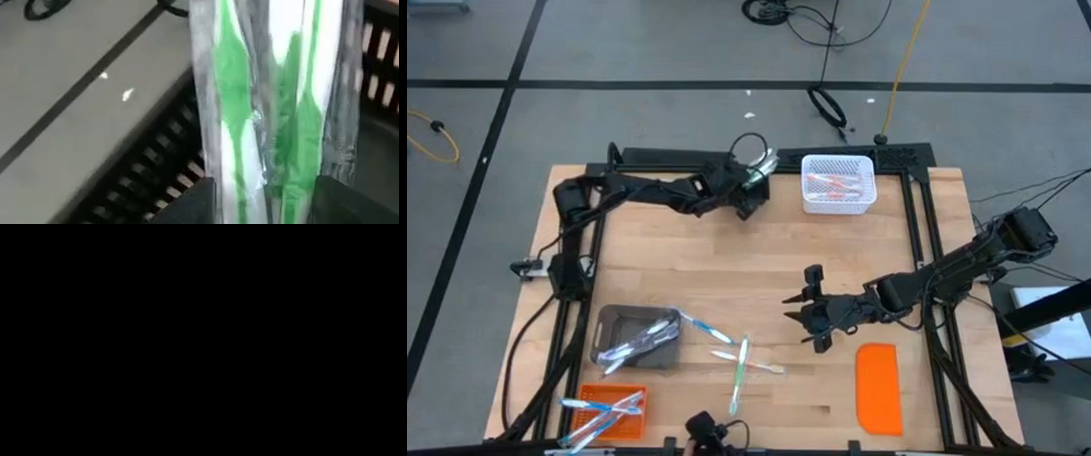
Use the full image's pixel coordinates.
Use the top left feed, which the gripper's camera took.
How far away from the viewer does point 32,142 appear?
1.424m

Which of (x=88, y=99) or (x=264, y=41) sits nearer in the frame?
(x=264, y=41)

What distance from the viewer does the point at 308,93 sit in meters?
0.109

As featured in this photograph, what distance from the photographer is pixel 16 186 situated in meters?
1.346

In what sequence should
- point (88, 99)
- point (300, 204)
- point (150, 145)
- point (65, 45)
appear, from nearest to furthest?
point (300, 204) < point (150, 145) < point (88, 99) < point (65, 45)

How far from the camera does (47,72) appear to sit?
1.598 meters

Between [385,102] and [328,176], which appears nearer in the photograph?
[328,176]

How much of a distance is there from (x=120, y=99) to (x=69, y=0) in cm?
75.0

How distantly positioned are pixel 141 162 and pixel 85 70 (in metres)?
1.456

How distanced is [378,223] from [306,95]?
0.162 feet

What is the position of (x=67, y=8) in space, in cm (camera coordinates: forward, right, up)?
(178.6, -63.3, 49.9)

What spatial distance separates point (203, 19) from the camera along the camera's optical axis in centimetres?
12.4

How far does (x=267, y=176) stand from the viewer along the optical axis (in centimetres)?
10.9

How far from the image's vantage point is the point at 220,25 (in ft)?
0.388

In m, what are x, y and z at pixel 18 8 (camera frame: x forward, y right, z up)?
(1.962, -0.947, 0.543)

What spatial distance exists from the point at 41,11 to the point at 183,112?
6.367 ft

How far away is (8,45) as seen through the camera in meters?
1.827

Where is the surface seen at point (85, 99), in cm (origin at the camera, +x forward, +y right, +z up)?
(142.4, -43.8, 4.9)

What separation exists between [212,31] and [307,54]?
0.106ft

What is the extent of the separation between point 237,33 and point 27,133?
1.509m

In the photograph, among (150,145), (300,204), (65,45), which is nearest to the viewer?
(300,204)

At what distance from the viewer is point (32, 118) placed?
1.494 metres

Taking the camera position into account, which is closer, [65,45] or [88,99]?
[88,99]
